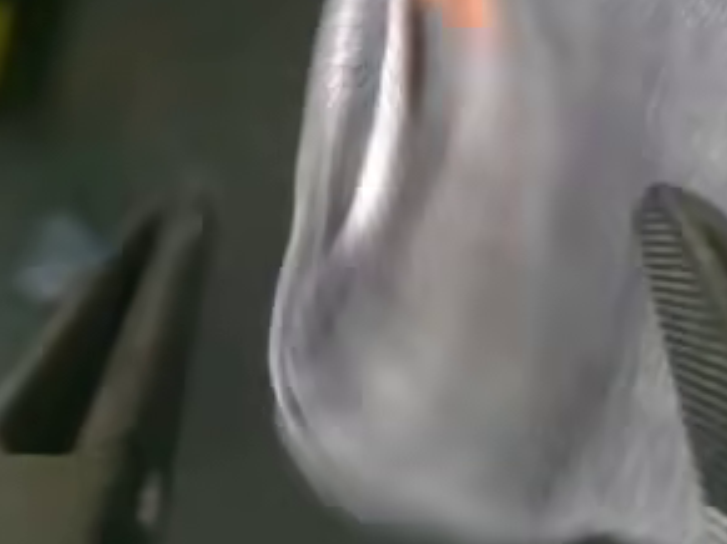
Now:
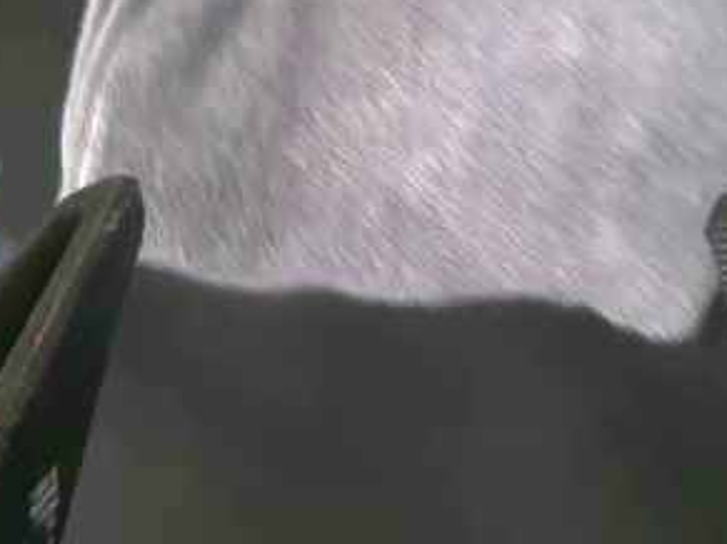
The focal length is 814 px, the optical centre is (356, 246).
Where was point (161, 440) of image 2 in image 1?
out of view
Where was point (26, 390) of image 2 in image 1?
on the gripper
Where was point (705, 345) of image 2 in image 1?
out of view
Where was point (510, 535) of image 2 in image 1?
out of view
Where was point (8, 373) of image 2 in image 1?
on the gripper
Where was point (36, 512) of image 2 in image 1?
on the gripper
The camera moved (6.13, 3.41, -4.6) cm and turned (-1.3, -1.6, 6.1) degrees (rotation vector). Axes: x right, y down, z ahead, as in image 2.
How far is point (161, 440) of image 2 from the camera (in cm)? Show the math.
Same point in image 1: out of view, so can't triangulate
Estimated depth ≈ 30.0 cm
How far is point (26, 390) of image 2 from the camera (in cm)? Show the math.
Same point in image 1: it moves with the camera, so can't triangulate
Estimated depth ≈ 8.8 cm
